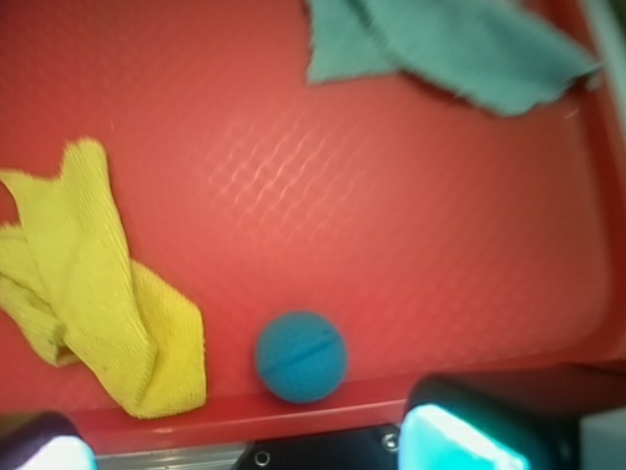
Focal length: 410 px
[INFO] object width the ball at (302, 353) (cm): 4
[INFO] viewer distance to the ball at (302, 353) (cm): 17
